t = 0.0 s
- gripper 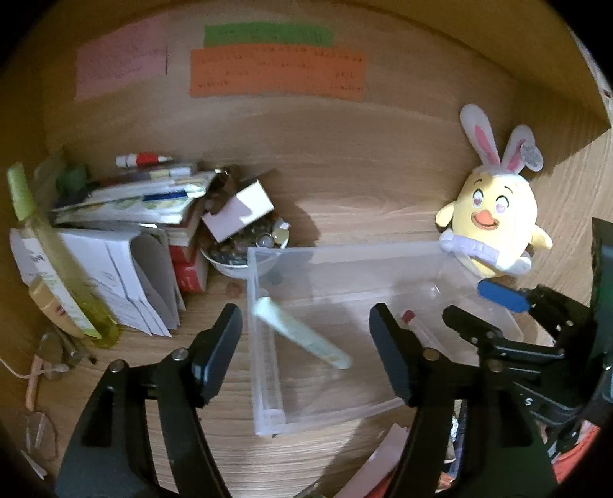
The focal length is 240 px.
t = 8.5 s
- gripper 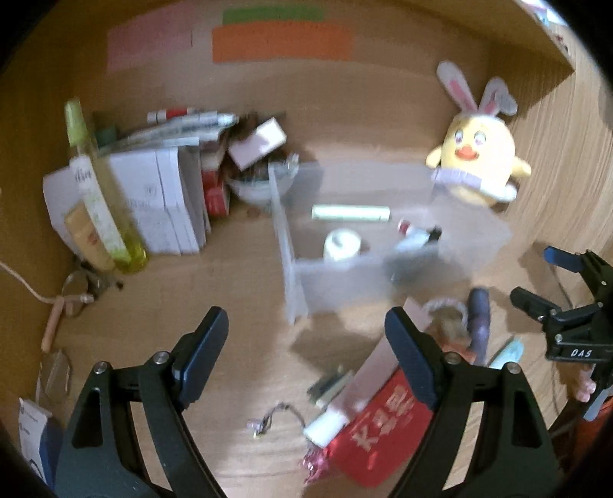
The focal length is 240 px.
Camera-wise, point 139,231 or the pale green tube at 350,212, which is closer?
Point 139,231
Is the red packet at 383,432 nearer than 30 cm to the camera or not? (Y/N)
Y
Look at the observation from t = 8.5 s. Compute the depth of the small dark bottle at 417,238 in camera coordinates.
Around 25.9 cm
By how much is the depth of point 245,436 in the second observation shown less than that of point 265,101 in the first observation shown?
10.3 cm
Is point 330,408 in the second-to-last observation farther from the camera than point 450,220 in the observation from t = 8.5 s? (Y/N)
N
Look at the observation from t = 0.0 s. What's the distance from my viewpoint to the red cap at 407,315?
Around 24.4 cm
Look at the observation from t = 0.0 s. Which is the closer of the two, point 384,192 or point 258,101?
Point 258,101
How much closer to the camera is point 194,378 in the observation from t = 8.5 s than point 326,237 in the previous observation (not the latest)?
30.7 cm
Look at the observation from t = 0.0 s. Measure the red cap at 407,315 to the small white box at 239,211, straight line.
Around 21.9 cm
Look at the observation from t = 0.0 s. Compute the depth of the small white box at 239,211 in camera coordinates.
Around 23.6 cm
